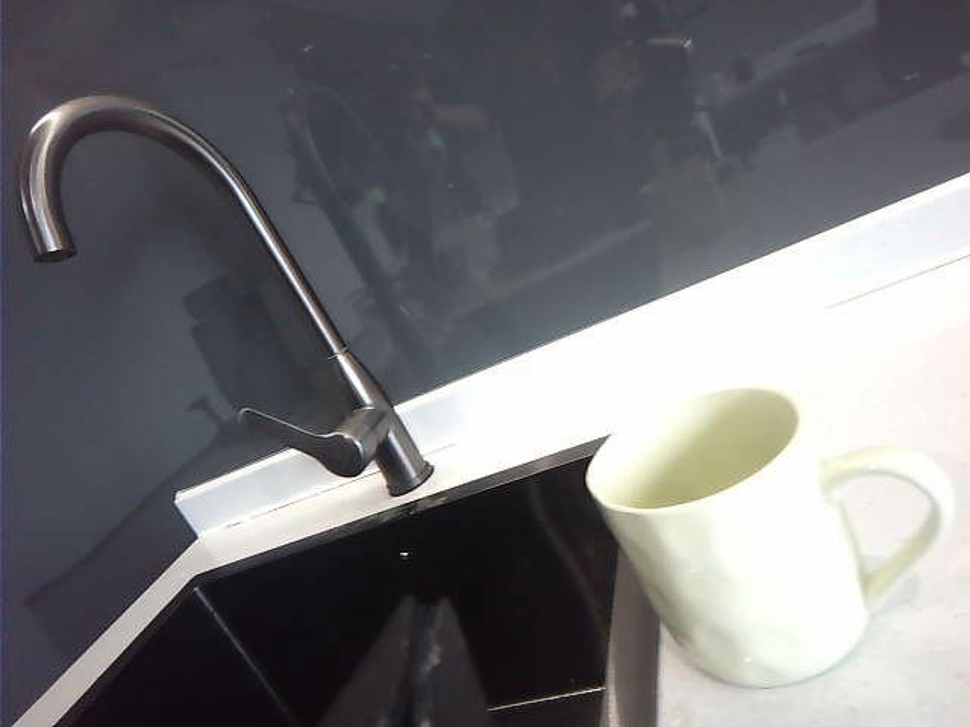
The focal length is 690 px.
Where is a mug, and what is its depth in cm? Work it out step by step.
Pixel: (779, 561)
Edge pixels: (645, 592), (904, 450)
Span in the image = sqrt((904 - 645)^2 + (592 - 450)^2) = 295 px
Physical span: about 10.9 cm
Depth = focal length * physical span / span in the image = 690 * 10.9 / 295 = 25.5 cm
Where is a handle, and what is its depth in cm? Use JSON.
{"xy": [907, 465], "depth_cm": 23.0}
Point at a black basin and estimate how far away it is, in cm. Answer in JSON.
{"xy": [264, 636], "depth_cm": 65.5}
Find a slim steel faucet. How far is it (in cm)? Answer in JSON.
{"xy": [372, 432], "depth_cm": 59.9}
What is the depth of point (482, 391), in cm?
66.4
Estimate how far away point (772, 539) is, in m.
0.241
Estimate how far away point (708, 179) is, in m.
0.565
